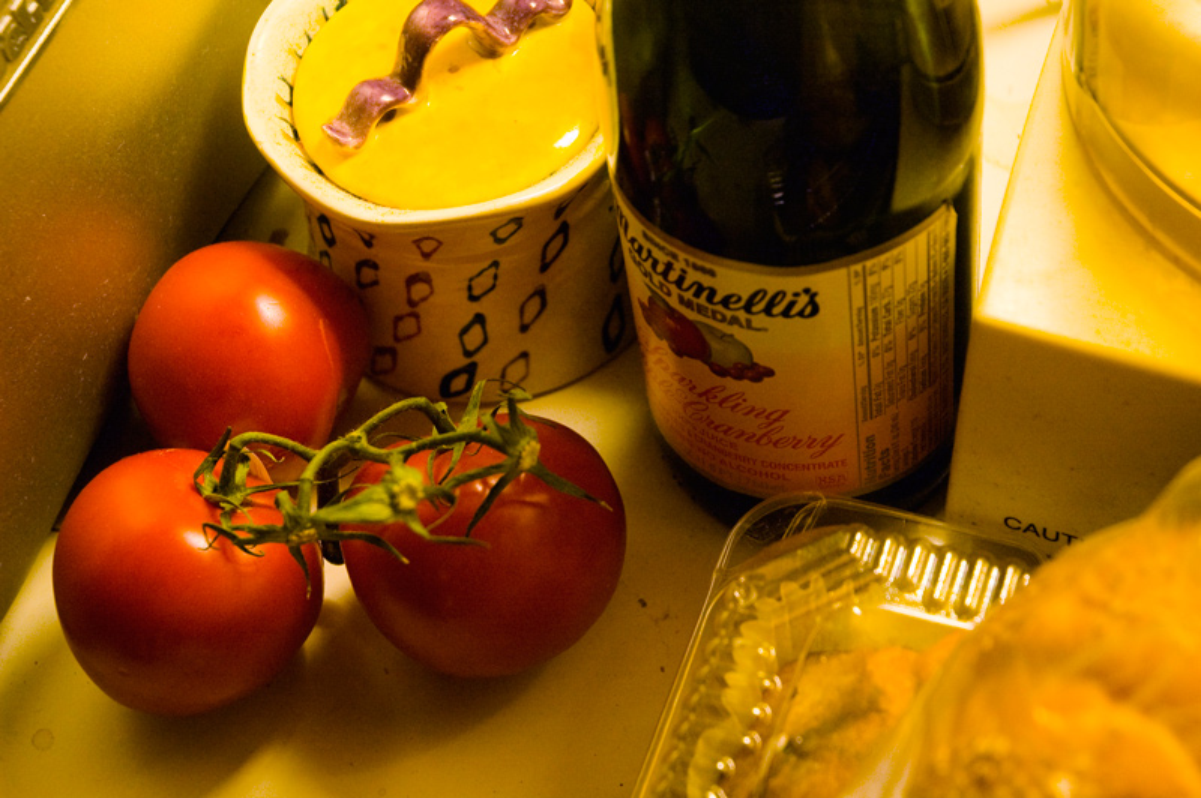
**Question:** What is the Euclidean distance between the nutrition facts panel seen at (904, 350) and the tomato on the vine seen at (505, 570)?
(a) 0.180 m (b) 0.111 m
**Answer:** (b)

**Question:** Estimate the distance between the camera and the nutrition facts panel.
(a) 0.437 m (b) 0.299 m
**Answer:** (a)

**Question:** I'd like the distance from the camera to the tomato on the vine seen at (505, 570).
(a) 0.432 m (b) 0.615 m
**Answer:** (a)

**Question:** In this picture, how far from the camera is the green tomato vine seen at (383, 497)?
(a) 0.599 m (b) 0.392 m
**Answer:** (b)

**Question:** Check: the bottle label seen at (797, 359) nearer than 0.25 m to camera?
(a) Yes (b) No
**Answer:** (b)

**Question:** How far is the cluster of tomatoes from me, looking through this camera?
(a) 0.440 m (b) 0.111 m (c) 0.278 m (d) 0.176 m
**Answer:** (a)

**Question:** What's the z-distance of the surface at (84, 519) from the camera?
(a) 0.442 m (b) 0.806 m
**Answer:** (a)

